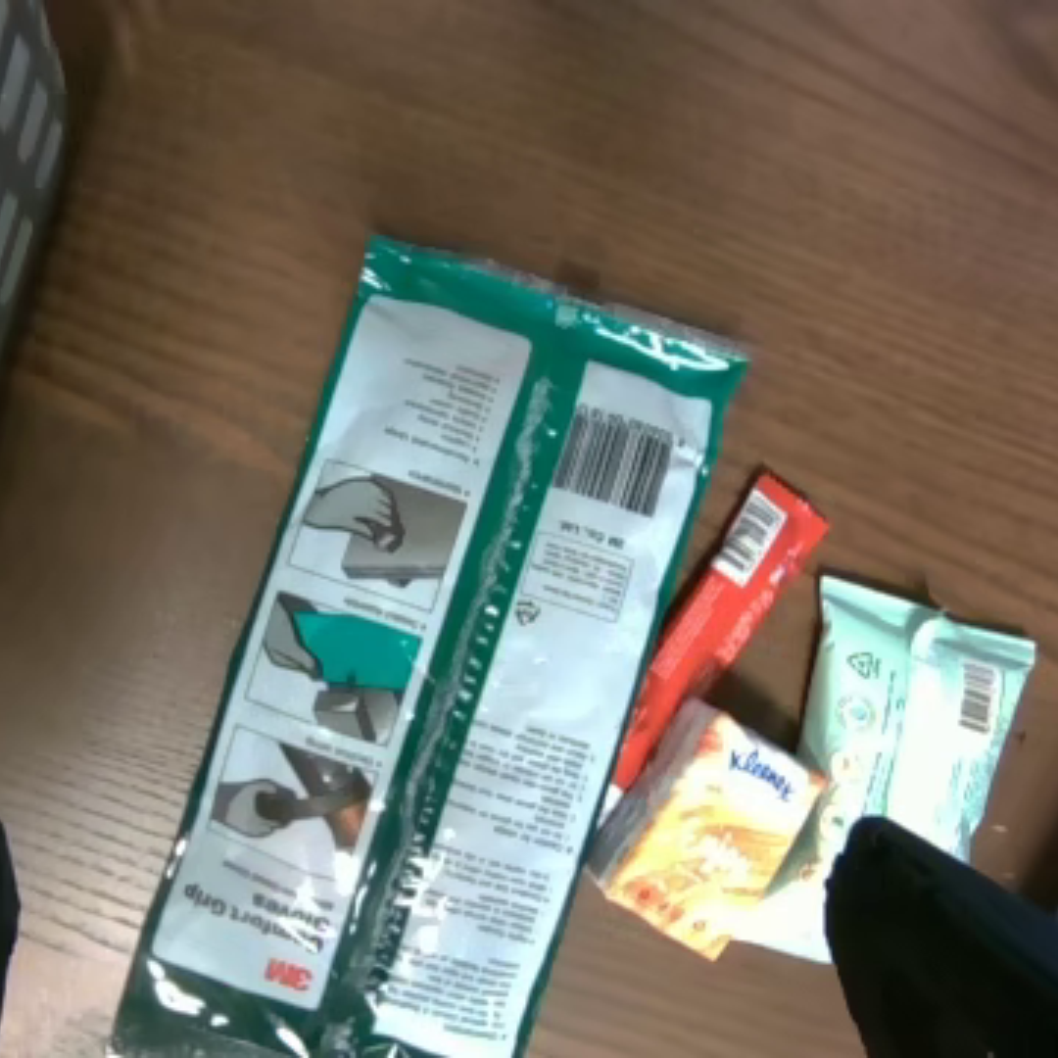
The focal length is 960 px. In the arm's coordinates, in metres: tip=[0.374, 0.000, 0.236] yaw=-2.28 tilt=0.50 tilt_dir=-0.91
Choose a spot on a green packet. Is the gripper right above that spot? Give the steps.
Green packet: at (357, 921)
Going straight down, the gripper lands at: (343, 652)
Gap right in the picture ~ 0.006 m
Gap up in the picture ~ -0.090 m
Picture right, in the arm's axes = (cos(yaw), sin(yaw)) = (cos(-2.28), sin(-2.28)) = (-0.651, -0.759)
Picture up, in the arm's axes = (-sin(yaw), cos(yaw)) = (0.759, -0.651)
Move = gap right * picture right + gap up * picture up = 0.006 * (-0.651, -0.759) + (-0.090) * (0.759, -0.651) = (-0.072, 0.054) m
Goal = tip + move = (0.374, 0.000) + (-0.072, 0.054) = (0.302, 0.054) m
Length of the move = sqrt((-0.072)**2 + 0.054**2) = 0.090 m
Lined up (within 0.02 m)? 0.090 >= 0.02, so no
